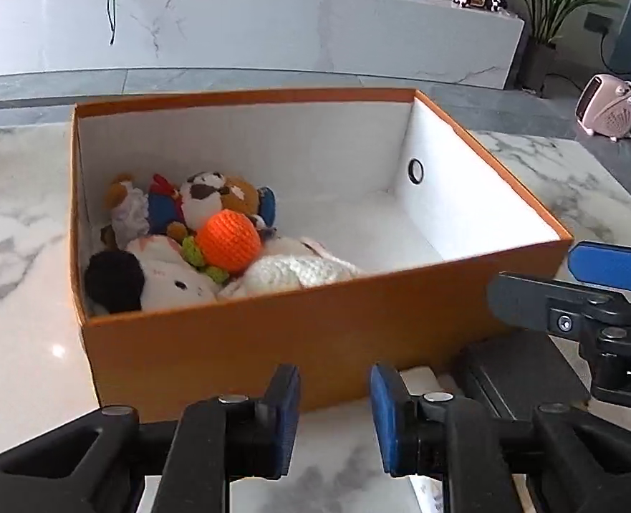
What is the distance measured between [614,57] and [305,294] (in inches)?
102.23

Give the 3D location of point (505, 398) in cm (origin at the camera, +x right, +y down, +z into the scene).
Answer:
(11.9, 9.0, 31.4)

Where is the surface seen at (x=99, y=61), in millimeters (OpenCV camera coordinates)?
(-711, -629, 1559)

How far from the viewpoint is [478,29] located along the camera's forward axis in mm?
1746

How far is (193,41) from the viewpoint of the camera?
1594mm

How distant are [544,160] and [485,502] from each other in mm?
665

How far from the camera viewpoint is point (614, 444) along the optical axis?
7.6cm

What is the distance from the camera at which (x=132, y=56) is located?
1578 millimetres

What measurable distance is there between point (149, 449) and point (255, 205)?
32.2cm

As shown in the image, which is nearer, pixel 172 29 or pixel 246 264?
pixel 246 264

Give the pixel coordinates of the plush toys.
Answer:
[203, 207]

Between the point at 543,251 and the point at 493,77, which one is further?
the point at 493,77

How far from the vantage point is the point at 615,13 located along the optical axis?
203.5 cm

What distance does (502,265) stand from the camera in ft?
0.991

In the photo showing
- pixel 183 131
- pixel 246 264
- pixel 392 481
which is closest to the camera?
pixel 392 481

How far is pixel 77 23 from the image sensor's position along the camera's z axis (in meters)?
1.454

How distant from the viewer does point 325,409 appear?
1.087 ft

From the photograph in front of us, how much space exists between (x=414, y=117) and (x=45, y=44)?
59.19 inches
